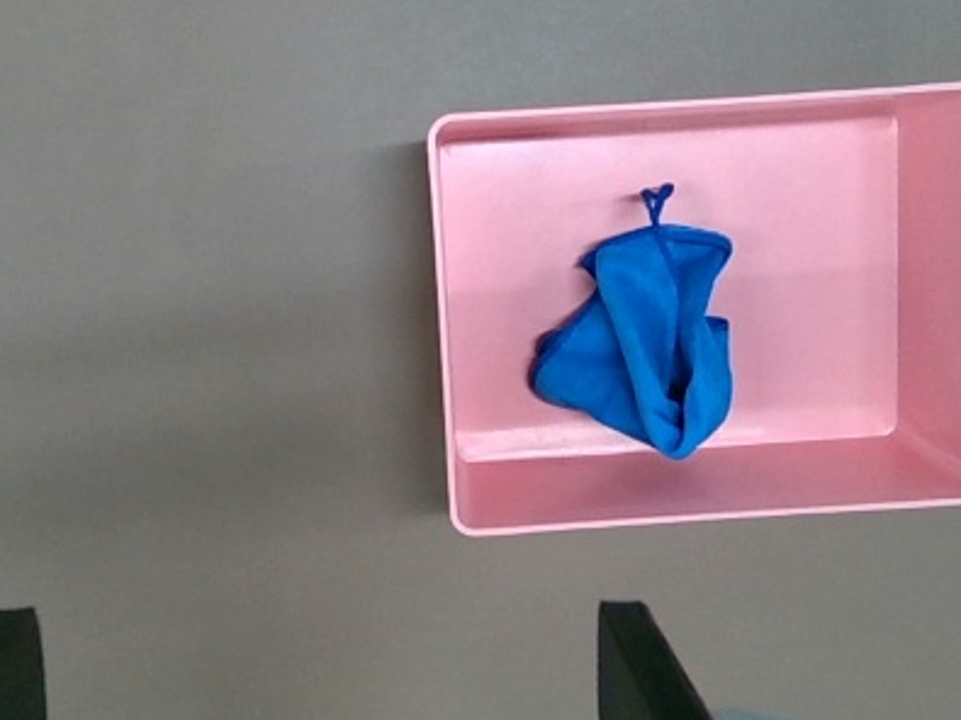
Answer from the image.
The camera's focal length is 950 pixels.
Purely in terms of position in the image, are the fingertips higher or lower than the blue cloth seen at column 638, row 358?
Lower
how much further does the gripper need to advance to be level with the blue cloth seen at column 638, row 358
39.8 centimeters
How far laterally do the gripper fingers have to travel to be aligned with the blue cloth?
Right by 16.8 centimeters
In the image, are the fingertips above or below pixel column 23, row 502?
Below
